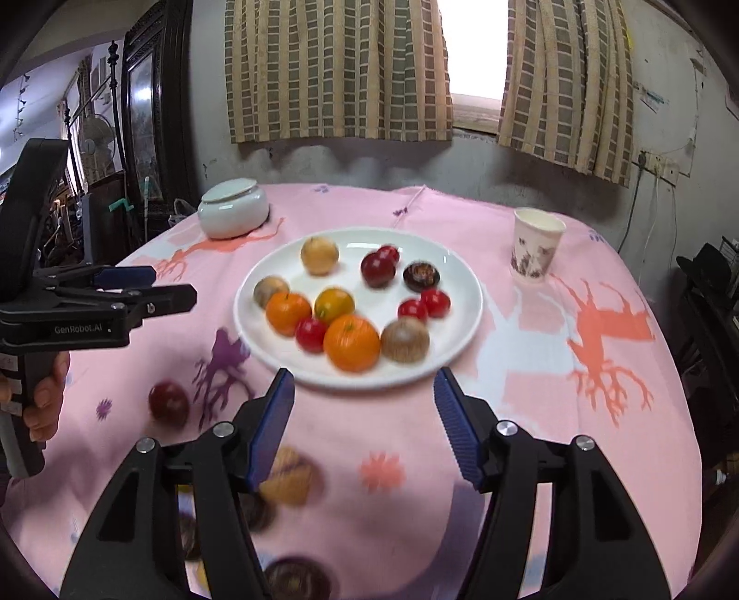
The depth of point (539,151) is 638 millimetres.
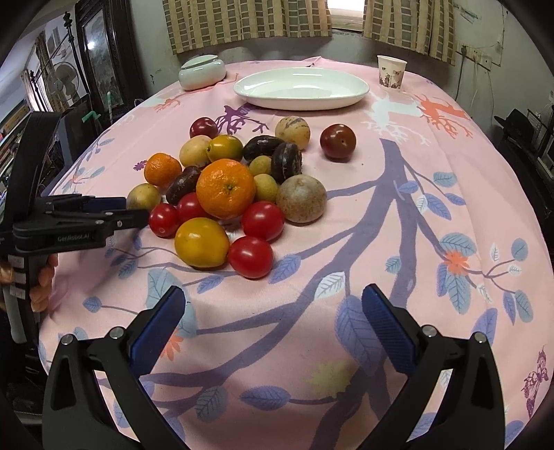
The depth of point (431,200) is 172 millimetres.
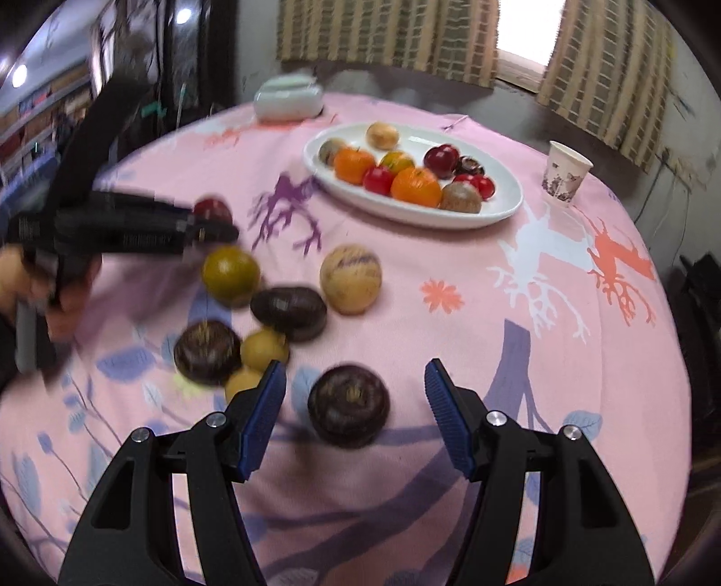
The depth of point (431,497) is 109 millimetres.
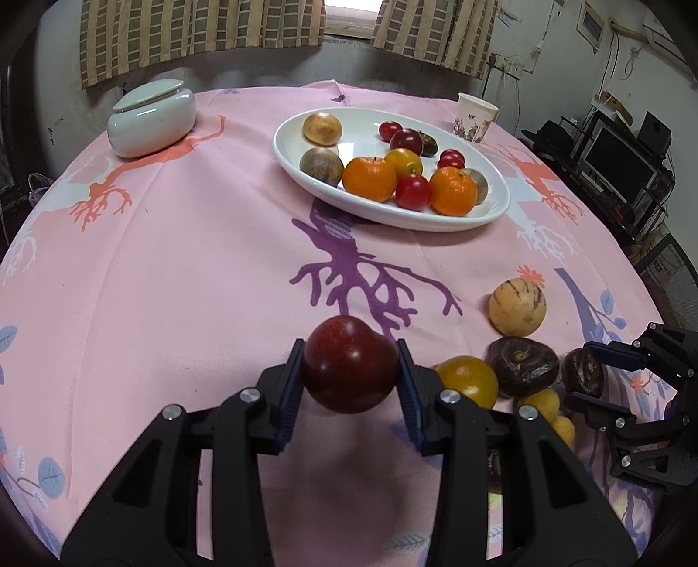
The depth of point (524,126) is 1016 millimetres.
